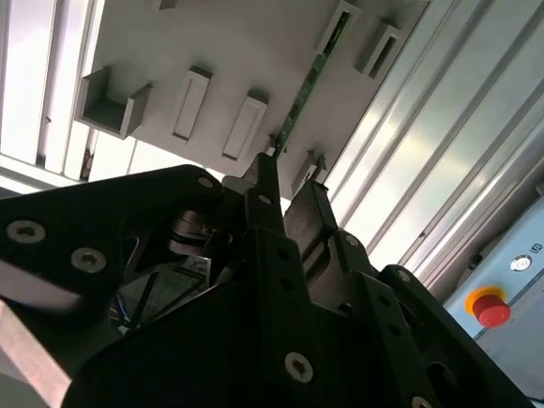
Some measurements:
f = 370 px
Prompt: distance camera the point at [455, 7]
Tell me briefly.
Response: I'd estimate 266 mm.

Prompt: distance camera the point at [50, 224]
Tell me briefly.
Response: I'd estimate 73 mm.

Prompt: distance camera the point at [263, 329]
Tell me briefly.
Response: I'd estimate 69 mm.

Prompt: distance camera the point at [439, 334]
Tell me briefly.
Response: I'd estimate 105 mm.

